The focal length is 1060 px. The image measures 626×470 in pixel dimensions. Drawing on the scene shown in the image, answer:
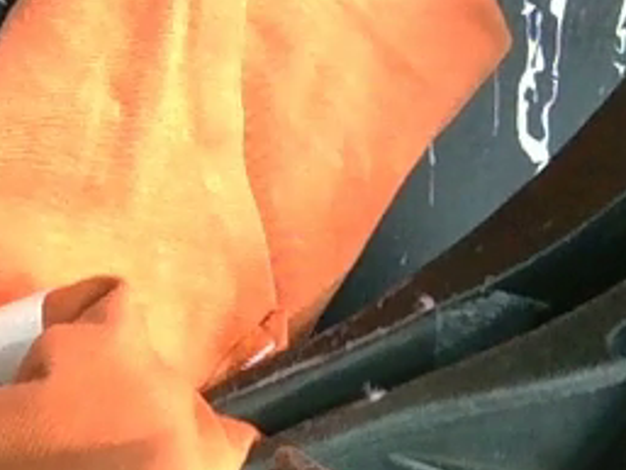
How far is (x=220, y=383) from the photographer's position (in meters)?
0.202

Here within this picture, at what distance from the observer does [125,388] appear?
0.161 metres

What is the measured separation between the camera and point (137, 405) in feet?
0.531

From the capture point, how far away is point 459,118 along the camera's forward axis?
27.7 cm

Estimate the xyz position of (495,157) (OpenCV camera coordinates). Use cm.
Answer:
(4.5, -1.9, 29.5)

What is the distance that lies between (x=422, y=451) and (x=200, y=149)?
68mm

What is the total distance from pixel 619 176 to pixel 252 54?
70 millimetres

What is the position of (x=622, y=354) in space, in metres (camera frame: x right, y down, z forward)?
(0.051, 0.021, 0.192)

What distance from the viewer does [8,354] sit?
0.526 feet

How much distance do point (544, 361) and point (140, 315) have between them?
0.070 meters

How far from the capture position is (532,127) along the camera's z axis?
1.003ft

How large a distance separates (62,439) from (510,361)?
82 millimetres

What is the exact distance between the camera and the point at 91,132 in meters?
0.171

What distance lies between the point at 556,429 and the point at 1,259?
0.353 feet

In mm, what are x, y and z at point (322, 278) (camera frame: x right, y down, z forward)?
(1, 9, 224)

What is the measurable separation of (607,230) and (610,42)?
5.39 inches

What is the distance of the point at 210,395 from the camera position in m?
0.199

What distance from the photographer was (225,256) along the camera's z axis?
0.197 meters
